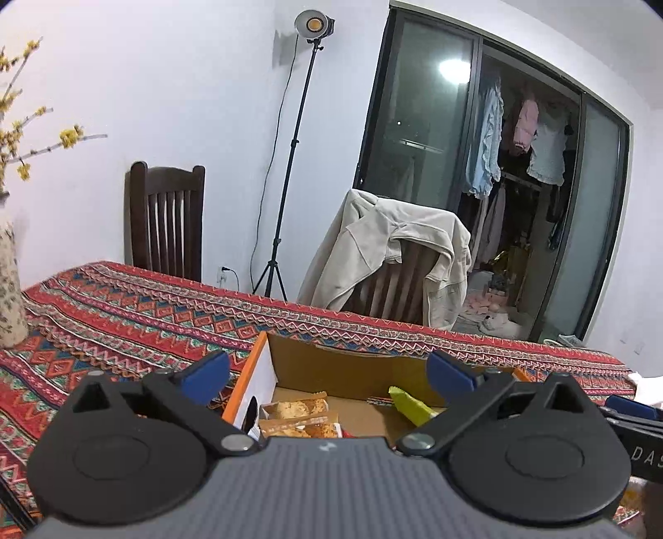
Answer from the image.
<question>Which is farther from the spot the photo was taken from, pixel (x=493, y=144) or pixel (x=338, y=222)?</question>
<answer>pixel (x=493, y=144)</answer>
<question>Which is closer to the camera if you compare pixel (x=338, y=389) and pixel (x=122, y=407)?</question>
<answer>pixel (x=122, y=407)</answer>
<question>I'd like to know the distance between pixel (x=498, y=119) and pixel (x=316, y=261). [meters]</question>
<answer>approximately 2.168 m</answer>
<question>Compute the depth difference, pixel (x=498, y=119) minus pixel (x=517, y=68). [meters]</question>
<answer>approximately 0.443 m</answer>
